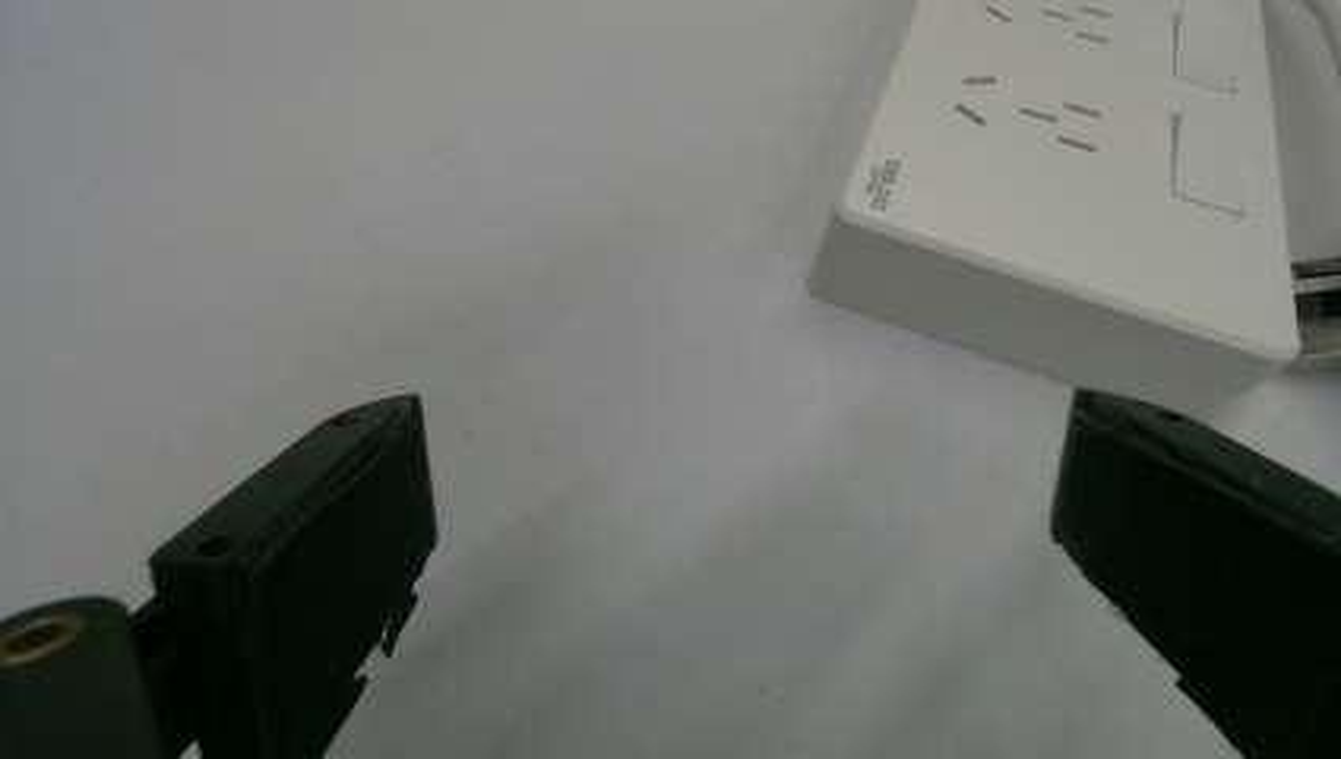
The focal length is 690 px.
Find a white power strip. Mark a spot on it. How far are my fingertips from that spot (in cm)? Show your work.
Where the fingertips would meet: at (729, 425), depth ≈ 11.4 cm
White power strip: at (1057, 226), depth ≈ 13.4 cm
Forward = object depth - fingertip depth = 13.4 - 11.4 = 2.0 cm
Right of the fingertips ≈ 6.7 cm
Down from the fingertips ≈ -3.8 cm
Total distance = √(forward² + right² + down²) = √(2.0² + 6.7² + (-3.8)²) = 8.0 cm
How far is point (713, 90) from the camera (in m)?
0.190
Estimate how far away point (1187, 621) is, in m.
0.072
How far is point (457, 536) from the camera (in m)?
0.121
